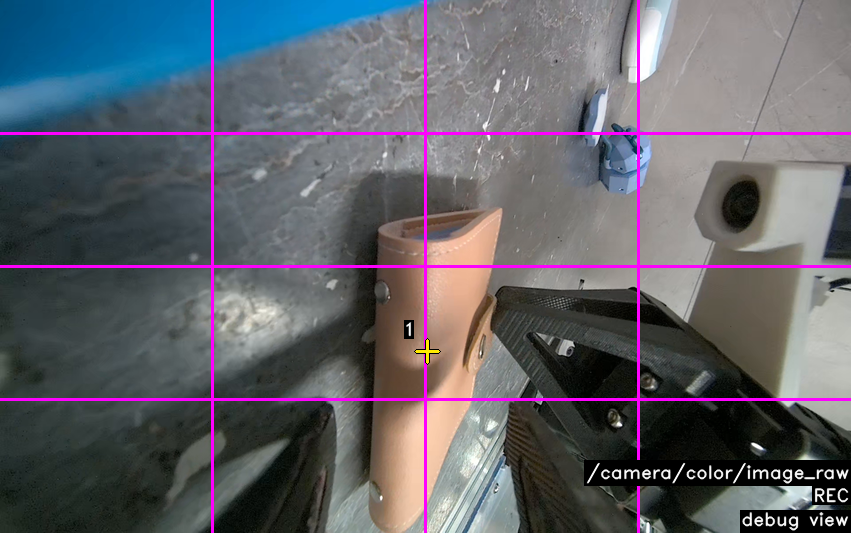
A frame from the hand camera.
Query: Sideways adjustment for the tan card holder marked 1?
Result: right 0.2 cm
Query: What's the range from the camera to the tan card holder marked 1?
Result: 9.2 cm
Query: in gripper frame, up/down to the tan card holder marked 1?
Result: up 2.1 cm
